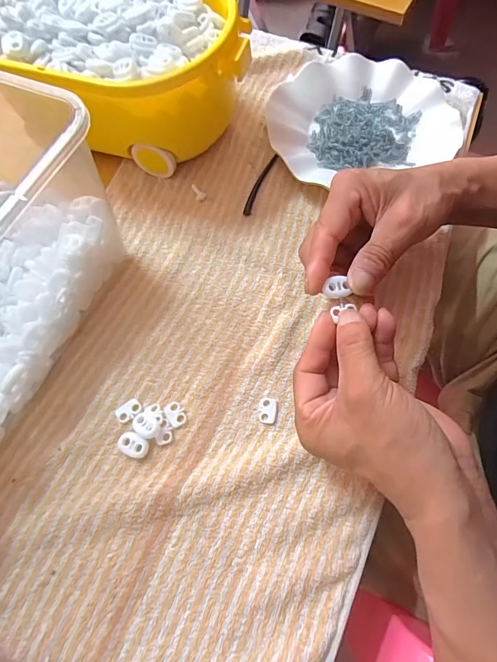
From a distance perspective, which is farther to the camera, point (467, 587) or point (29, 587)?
point (29, 587)

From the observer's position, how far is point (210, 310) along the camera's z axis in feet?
1.12

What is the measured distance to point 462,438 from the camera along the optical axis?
0.23 metres

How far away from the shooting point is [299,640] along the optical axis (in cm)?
25.6

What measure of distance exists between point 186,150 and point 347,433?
29.4 cm

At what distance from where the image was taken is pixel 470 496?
0.20m

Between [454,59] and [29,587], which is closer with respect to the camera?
[29,587]

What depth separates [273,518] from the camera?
281 mm

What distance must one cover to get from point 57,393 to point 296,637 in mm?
236

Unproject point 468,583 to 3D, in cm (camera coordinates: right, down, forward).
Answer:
(11.0, 12.3, 19.3)

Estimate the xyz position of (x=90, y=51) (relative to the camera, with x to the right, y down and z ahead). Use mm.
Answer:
(-125, -230, 330)

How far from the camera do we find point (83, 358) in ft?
1.11

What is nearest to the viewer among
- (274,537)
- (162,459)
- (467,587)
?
(467,587)

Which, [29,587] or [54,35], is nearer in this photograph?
[29,587]

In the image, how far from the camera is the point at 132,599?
0.28 meters

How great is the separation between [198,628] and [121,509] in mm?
88

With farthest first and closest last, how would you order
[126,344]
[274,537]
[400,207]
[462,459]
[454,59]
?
[454,59] > [126,344] > [274,537] > [400,207] > [462,459]

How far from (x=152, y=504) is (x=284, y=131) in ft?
1.12

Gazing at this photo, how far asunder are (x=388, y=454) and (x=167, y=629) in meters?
0.18

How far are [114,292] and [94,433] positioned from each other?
0.12 metres

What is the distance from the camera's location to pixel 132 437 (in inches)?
12.05

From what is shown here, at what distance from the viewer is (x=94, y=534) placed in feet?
0.96

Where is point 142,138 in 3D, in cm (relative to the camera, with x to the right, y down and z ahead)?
(-8.9, -16.9, 35.1)
